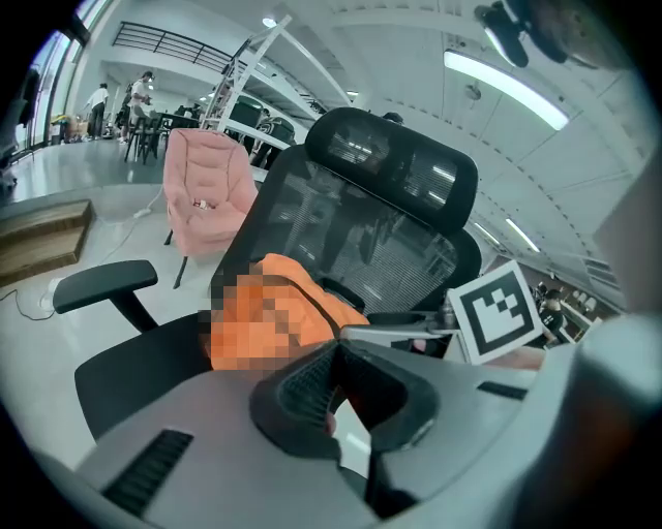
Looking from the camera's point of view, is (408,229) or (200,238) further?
(200,238)

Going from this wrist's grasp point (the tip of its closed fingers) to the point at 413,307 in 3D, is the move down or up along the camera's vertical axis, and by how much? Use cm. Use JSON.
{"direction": "down", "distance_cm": 3.4}

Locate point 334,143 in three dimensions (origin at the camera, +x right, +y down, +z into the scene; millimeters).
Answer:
(2, -254, 281)

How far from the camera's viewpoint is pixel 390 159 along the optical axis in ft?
0.887

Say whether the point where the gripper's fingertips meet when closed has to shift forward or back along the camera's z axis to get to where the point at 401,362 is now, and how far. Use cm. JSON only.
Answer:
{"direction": "back", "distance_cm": 4.0}

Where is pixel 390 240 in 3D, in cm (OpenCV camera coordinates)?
(11.4, -4.7, 30.2)

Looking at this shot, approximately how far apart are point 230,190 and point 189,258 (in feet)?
1.989

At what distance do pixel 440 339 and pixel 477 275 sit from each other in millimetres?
227

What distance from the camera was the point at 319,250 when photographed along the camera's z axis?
33.2cm

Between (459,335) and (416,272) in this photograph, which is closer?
(459,335)

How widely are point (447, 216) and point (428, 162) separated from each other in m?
0.113

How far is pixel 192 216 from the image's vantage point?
65.0 centimetres

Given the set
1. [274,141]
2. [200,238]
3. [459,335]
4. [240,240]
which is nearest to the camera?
[459,335]

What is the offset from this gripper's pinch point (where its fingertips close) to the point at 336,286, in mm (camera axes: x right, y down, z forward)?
(-2, -6, 204)

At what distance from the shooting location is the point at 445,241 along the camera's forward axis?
27.4 cm

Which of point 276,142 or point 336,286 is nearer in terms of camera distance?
point 336,286

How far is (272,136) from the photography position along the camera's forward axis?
47.85 inches

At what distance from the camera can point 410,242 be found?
0.956ft

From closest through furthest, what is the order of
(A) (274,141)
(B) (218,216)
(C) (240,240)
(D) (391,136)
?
(D) (391,136) → (C) (240,240) → (B) (218,216) → (A) (274,141)

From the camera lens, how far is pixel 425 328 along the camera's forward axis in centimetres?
13.3

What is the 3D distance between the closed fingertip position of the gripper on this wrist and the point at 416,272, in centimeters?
23.7

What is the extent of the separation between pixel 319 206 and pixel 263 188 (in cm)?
15.8

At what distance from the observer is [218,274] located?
350mm

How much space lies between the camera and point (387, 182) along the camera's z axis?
284 mm

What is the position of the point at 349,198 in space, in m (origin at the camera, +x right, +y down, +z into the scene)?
(0.033, -0.141, 0.324)

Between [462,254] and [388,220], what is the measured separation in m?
0.170

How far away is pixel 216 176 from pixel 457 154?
4.553 ft
